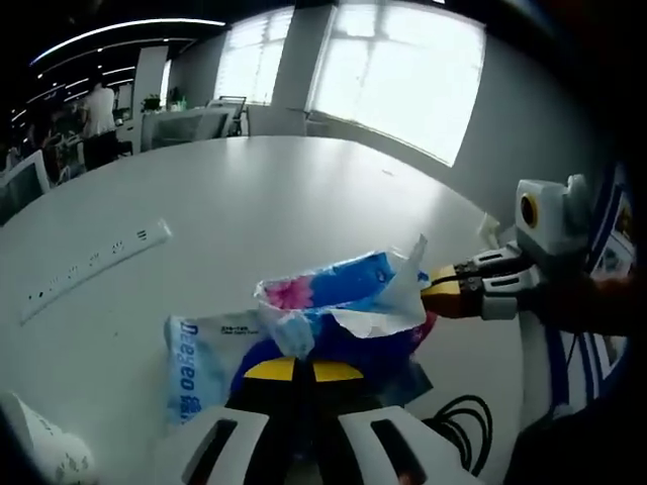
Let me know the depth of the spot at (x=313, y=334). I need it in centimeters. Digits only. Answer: 10.7
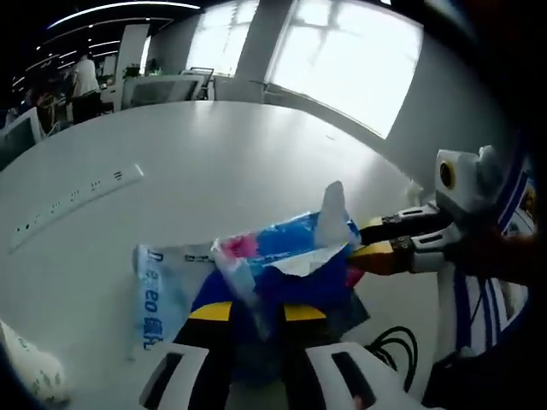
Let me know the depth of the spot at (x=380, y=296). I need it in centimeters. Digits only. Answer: 19.6
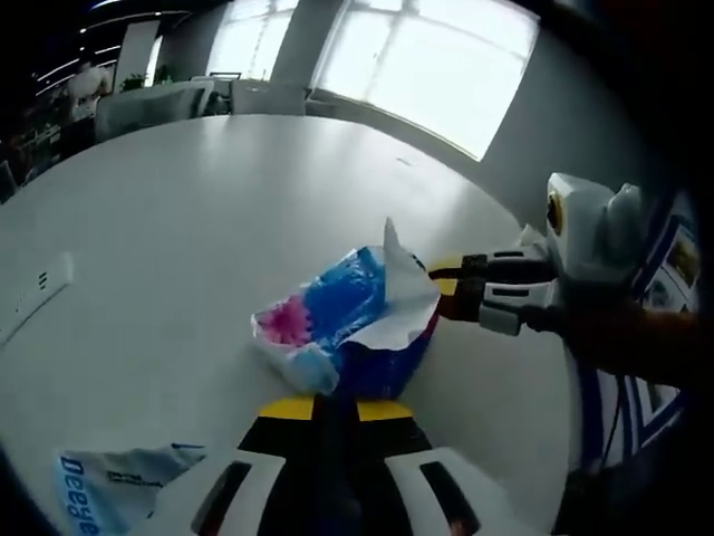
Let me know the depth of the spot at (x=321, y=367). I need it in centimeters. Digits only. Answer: 11.1
